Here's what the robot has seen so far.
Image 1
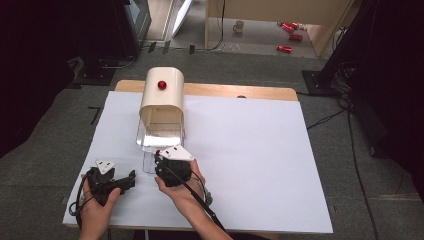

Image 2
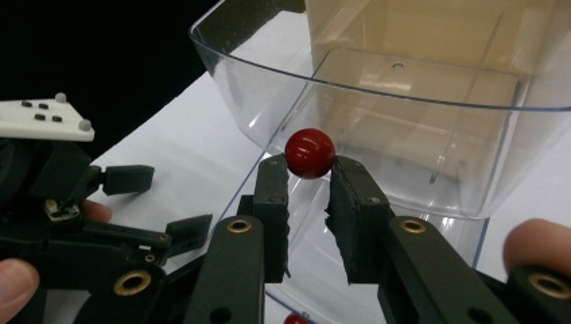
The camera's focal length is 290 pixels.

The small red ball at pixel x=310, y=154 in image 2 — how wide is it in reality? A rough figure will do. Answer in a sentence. The estimated width of the small red ball at pixel x=310, y=154 in image 2 is 18 mm.
